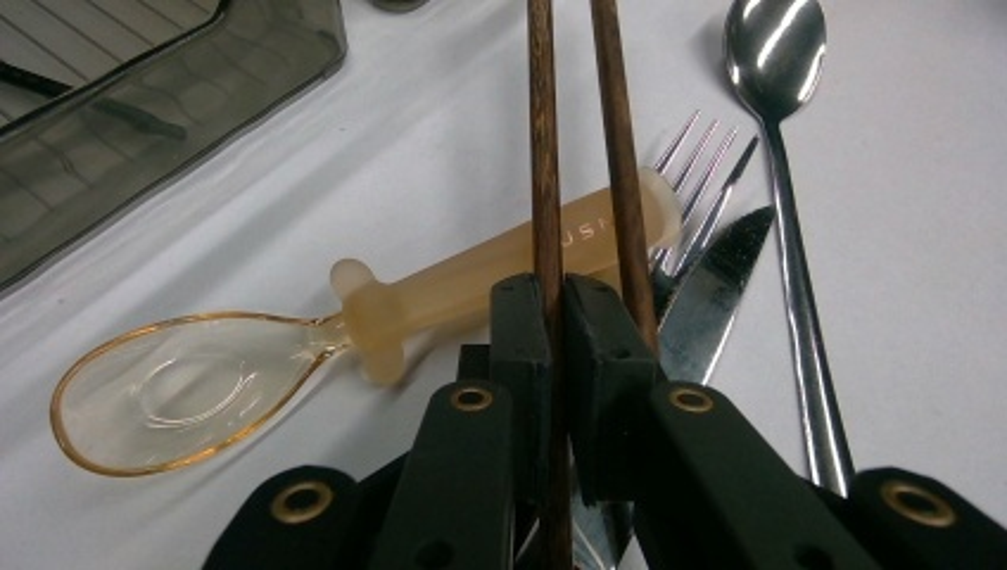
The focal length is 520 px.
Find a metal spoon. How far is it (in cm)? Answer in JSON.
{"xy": [775, 72], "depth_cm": 16.6}
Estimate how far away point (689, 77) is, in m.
0.174
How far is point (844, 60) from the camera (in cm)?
18.9
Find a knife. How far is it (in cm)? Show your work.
Location: (716, 286)
Edges: (684, 277), (739, 300)
Span in the image = √((739 - 684)² + (300 - 277)²) = 60 px
Actual span ≈ 1.5 cm
Distance = focal length · actual span / span in the image = 520 · 1.5 / 60 = 13.0 cm
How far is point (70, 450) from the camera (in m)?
0.099
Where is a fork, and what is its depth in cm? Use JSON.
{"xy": [692, 205], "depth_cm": 14.7}
